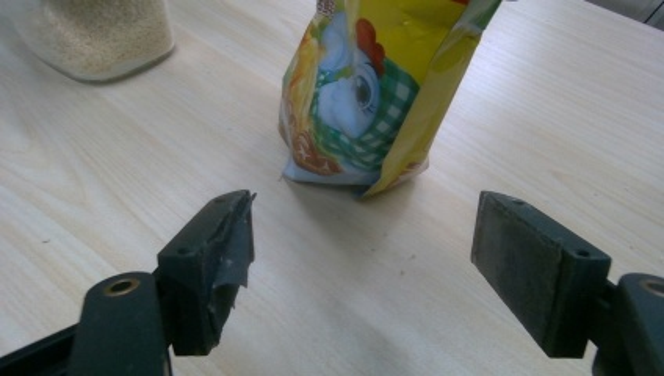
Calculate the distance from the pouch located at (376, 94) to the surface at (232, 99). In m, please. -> 0.133 m
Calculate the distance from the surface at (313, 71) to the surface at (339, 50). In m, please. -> 0.017 m
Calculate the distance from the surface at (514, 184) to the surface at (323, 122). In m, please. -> 0.134 m
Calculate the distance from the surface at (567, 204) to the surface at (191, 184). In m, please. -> 0.213 m
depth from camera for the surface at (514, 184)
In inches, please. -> 8.0 in
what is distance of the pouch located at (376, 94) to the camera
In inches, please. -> 4.2 in
